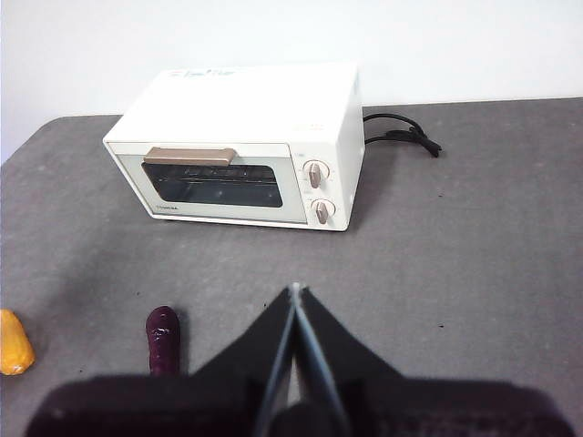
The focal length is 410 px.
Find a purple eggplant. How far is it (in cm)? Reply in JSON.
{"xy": [162, 327], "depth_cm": 57.4}
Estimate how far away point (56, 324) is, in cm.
65.2
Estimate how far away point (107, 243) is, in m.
0.759
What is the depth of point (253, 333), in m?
0.096
